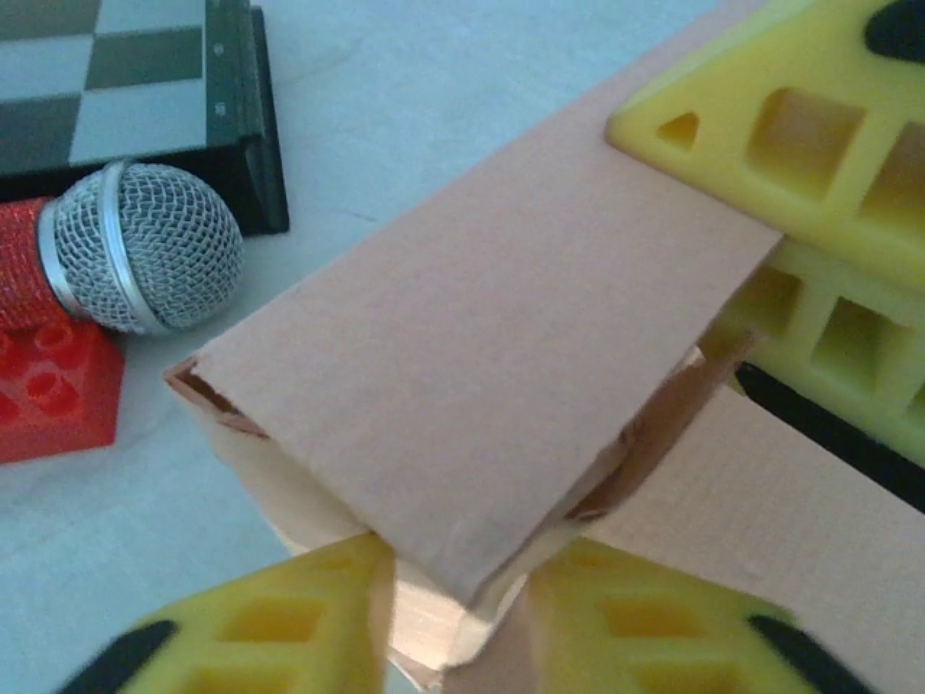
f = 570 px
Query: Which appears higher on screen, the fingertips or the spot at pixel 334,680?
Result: The fingertips are higher in the frame.
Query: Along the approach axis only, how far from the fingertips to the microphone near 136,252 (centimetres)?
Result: Estimated 7.7 cm.
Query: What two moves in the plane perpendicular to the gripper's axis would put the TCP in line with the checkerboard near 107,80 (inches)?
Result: Move the gripper 4.8 in left and 2.8 in up.
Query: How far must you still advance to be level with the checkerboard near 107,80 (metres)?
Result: About 0.151 m along the axis.
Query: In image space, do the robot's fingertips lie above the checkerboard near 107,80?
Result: No.
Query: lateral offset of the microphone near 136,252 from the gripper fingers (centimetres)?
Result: Approximately 8.4 cm left.
